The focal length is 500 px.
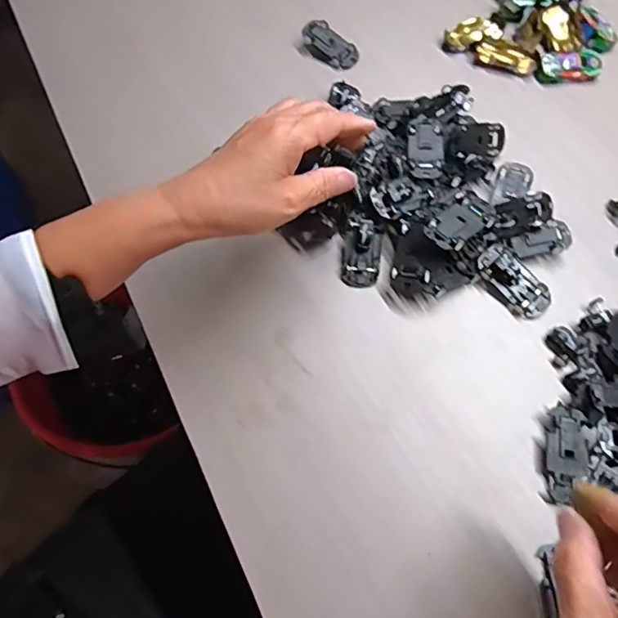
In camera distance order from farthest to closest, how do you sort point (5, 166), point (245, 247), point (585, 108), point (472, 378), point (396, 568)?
point (5, 166) → point (585, 108) → point (245, 247) → point (472, 378) → point (396, 568)

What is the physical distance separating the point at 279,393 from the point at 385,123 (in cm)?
27.5

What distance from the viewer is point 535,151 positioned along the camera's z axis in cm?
48.0

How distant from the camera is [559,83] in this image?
515mm

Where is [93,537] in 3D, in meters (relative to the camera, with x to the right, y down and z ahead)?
(-0.211, 0.223, 0.488)

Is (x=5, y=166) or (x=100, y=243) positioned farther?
(x=5, y=166)

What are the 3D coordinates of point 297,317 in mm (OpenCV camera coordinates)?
(-9, 7, 408)

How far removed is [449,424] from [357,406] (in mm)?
70

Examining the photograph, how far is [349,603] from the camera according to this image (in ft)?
1.089

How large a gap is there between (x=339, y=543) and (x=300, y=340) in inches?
5.90

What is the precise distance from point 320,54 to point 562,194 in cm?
28.7

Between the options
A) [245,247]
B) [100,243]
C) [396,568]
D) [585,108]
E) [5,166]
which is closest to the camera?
[100,243]

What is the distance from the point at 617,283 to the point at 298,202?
0.920 feet

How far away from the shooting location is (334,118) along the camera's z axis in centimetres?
32.9

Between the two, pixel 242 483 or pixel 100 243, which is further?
pixel 242 483

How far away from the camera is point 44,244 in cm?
30.3

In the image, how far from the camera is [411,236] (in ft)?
1.332

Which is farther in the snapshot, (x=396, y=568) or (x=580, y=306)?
(x=580, y=306)

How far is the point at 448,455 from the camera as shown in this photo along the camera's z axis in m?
0.366

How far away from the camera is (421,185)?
422 millimetres

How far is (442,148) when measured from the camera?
0.431m

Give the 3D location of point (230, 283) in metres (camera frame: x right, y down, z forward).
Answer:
(-0.066, -0.022, 0.421)

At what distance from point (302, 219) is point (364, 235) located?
0.187ft
